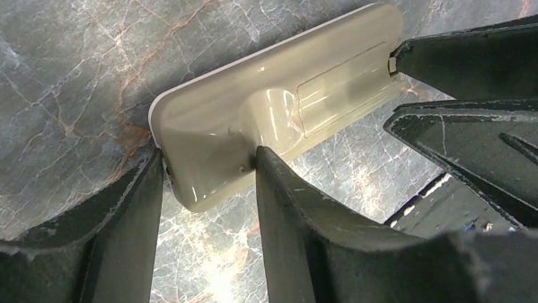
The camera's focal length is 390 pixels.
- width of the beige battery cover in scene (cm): 4.7
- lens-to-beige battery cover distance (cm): 15.3
